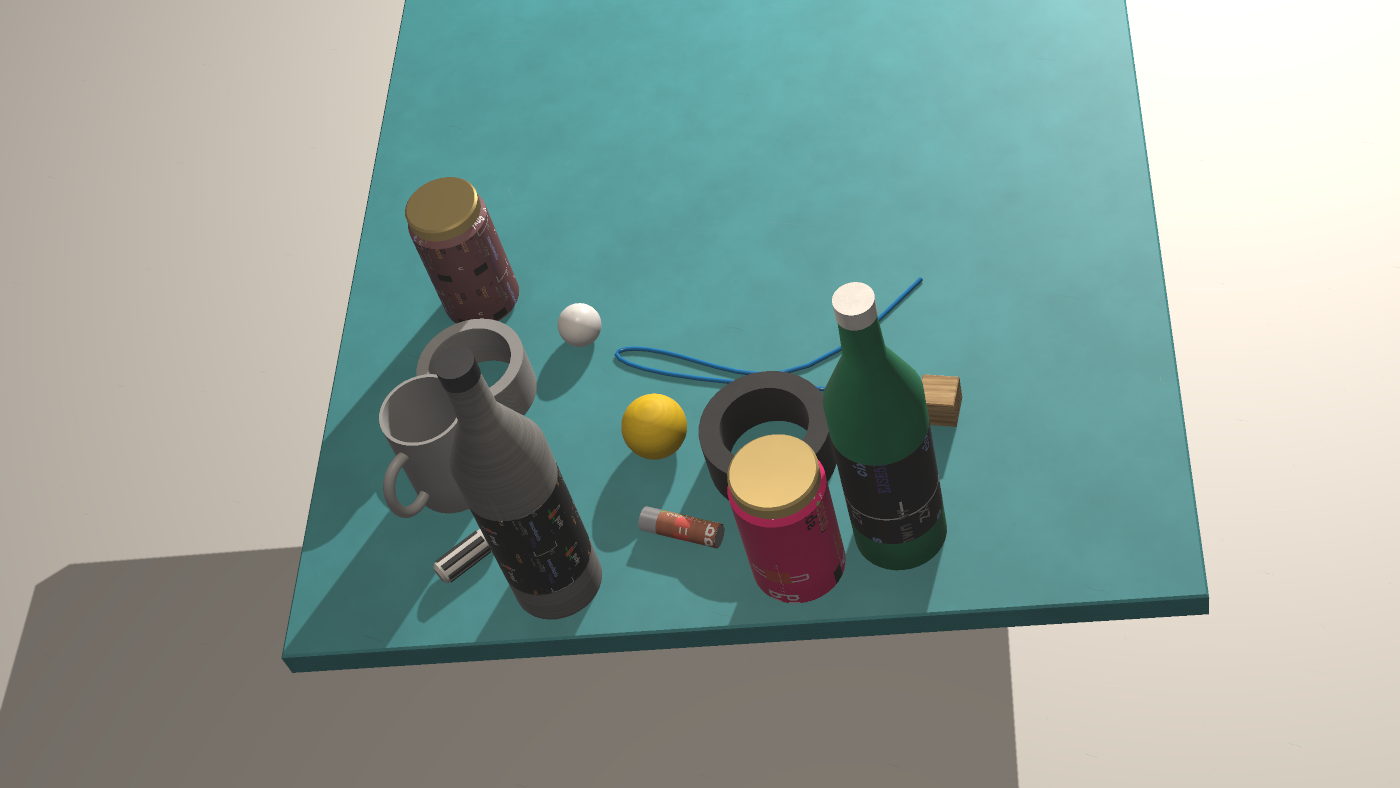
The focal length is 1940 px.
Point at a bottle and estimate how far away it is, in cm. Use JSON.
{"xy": [517, 495], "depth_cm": 146.4}
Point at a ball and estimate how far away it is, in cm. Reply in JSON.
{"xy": [579, 325], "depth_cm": 174.4}
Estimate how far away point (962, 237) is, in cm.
176.5
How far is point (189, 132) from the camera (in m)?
3.228
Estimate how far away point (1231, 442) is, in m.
2.478
